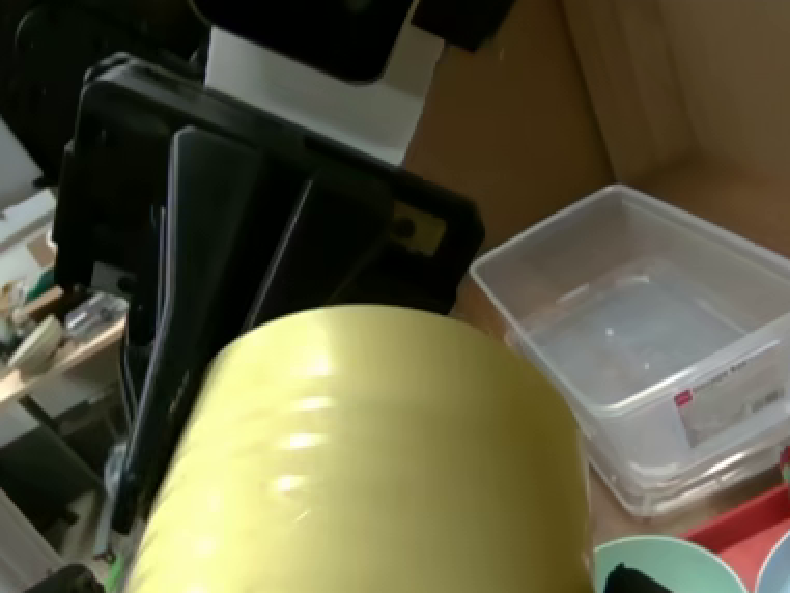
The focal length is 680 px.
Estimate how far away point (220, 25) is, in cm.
13.6
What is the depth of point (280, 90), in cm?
14.5
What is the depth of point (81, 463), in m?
2.511
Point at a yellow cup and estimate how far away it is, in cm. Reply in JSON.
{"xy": [359, 591], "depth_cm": 7.5}
